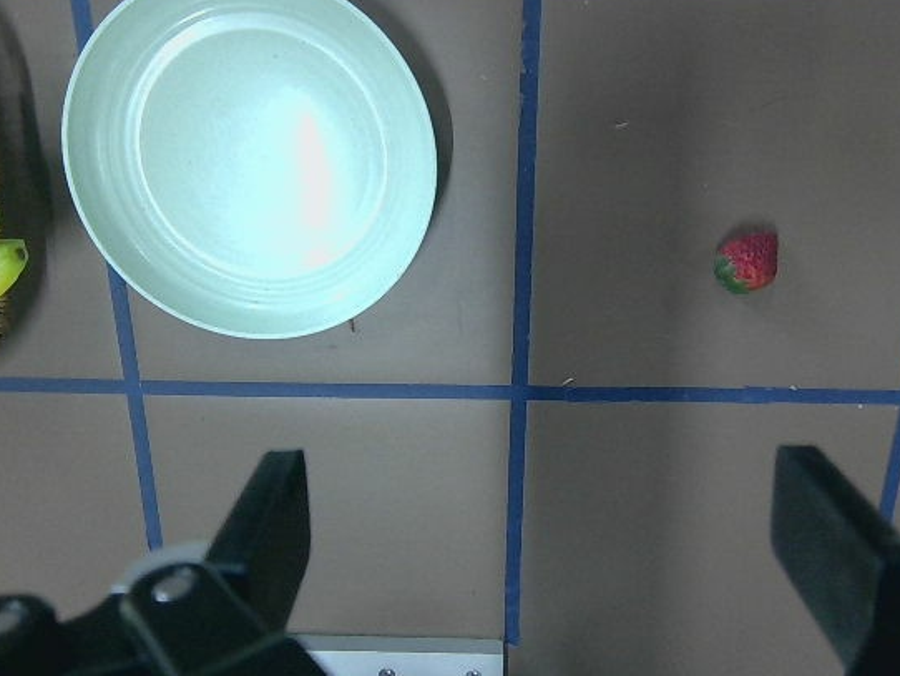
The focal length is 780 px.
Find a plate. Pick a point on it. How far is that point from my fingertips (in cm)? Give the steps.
Where the fingertips would meet: pixel (539, 464), depth ≈ 15.9 cm
Plate: pixel (249, 148), depth ≈ 42.2 cm
Forward = object depth - fingertip depth = 42.2 - 15.9 = 26.3 cm
Right of the fingertips ≈ -13.8 cm
Down from the fingertips ≈ -10.8 cm
Total distance = sqrt(forward^2 + right^2 + down^2) = sqrt(26.3^2 + (-13.8)^2 + (-10.8)^2) = 31.6 cm
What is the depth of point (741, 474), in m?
0.490
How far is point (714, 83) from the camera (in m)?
0.412
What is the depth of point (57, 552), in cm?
51.9
